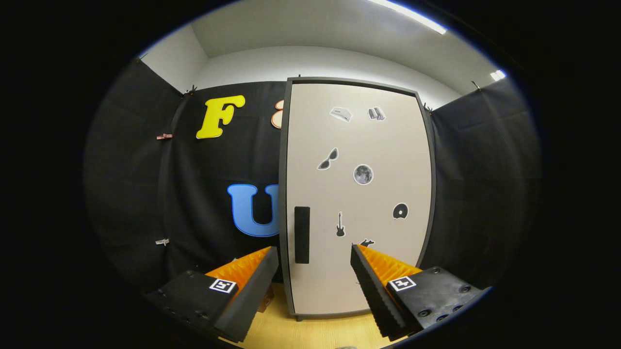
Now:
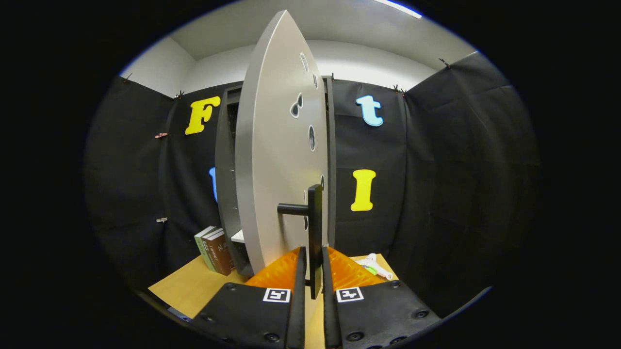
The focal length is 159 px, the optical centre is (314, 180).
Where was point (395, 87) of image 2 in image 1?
[424, 105]
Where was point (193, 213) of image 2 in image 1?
[203, 236]
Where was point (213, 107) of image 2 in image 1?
[236, 108]
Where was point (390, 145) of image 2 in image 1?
hidden
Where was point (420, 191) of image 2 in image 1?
[449, 208]
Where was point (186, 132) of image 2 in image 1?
[197, 135]
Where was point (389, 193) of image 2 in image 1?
hidden
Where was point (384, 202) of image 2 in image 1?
hidden
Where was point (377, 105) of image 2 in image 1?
hidden
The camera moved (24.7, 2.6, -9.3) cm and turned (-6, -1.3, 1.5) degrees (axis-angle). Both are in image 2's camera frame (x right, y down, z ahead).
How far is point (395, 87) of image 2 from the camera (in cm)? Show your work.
Match in image 1: (424, 105)
Lens distortion: too large to triangulate
Depth ≈ 91.6 cm
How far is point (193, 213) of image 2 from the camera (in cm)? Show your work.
Match in image 1: (203, 236)
Lens distortion: too large to triangulate
Depth ≈ 83.0 cm
